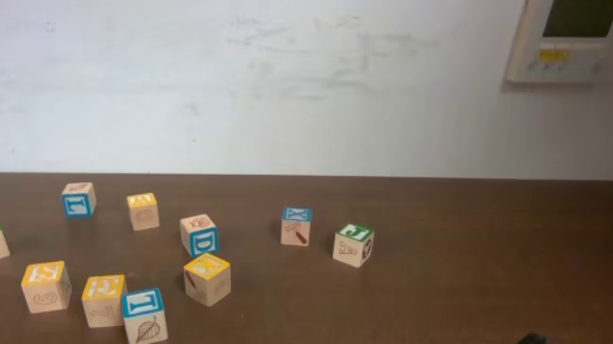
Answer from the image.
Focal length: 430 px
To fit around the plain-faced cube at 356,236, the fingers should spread 1.5in.
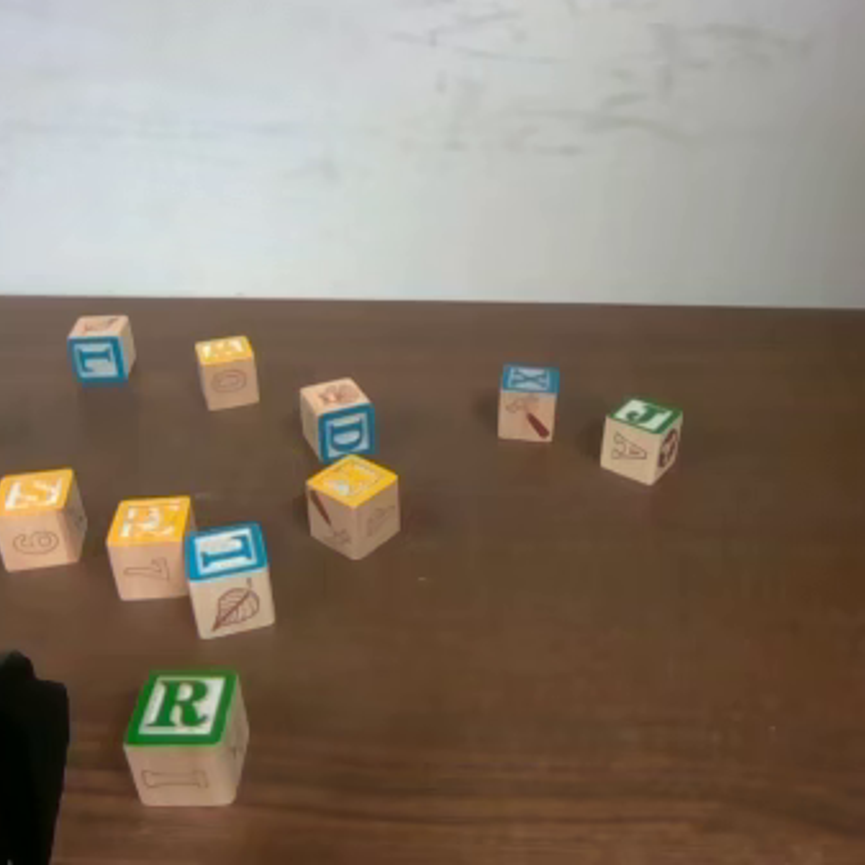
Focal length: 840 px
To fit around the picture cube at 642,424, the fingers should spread 1.5in.
